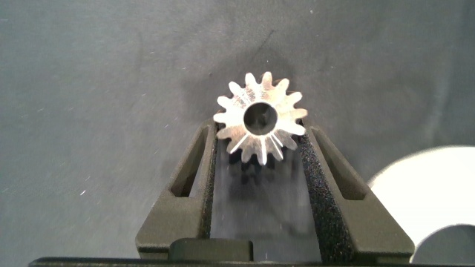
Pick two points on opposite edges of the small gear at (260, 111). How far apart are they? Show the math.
Physical size ≈ 4.0 cm
Opposite edges: (254, 154), (267, 72)
Size in the image = √((267 − 254)² + (154 − 72)²) = 83 px
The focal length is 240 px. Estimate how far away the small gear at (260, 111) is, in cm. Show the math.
Distance = focal length × physical size ÷ size in the image = 240 × 4.0 ÷ 83 = 11.6 cm
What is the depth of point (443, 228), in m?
0.145
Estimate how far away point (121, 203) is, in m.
0.145
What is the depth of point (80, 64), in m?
0.131
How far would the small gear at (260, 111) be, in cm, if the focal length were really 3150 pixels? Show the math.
Distance = focal length × physical size ÷ size in the image = 3150 × 4.0 ÷ 83 = 151.8 cm
